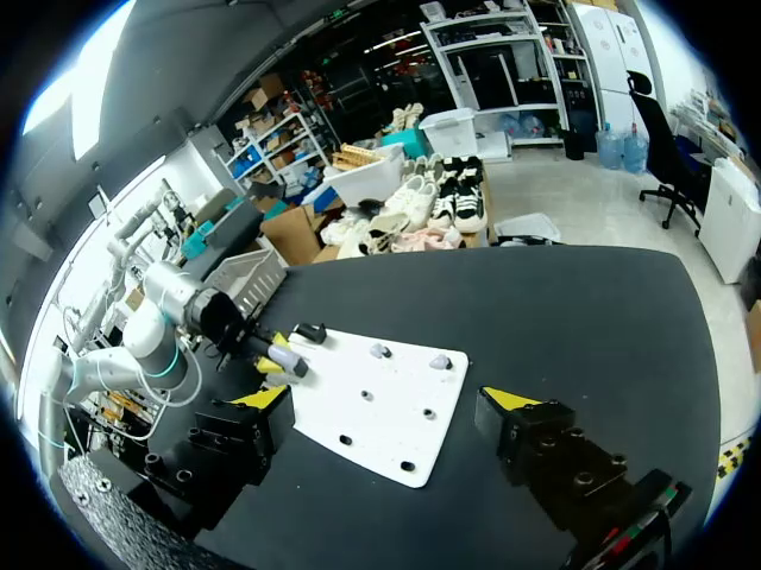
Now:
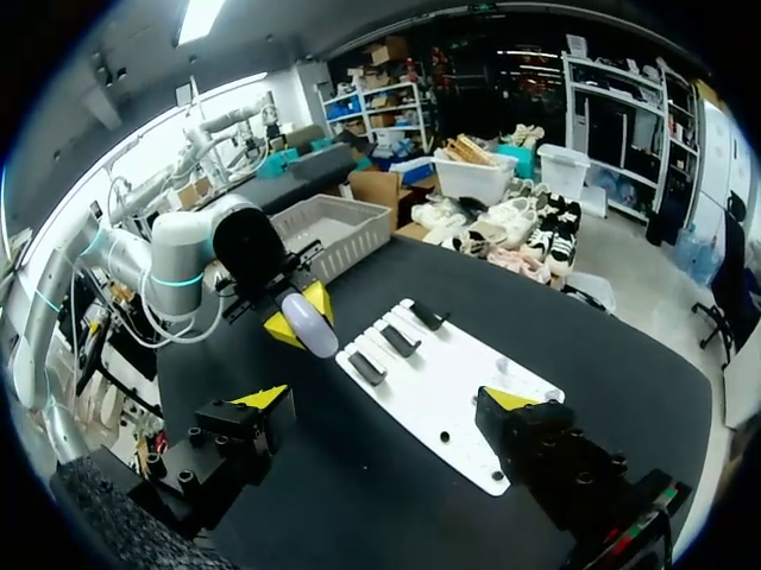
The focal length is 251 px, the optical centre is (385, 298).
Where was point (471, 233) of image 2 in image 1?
[371, 233]
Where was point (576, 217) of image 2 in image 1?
[476, 170]
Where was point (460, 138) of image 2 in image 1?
[344, 148]
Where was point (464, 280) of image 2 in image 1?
[347, 284]
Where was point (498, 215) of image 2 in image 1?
[396, 203]
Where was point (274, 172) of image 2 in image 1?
[199, 250]
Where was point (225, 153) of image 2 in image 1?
[153, 248]
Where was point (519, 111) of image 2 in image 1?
[403, 97]
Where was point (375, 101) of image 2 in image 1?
[269, 144]
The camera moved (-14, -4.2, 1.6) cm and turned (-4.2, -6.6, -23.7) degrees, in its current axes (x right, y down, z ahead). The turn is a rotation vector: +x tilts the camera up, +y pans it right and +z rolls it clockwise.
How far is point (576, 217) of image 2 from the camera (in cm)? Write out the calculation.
In image 1: (476, 170)
Lens distortion: too large to triangulate
Estimated depth ≈ 84.7 cm
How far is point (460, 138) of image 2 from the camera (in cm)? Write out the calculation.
In image 1: (344, 148)
Lens distortion: too large to triangulate
Estimated depth ≈ 115.7 cm
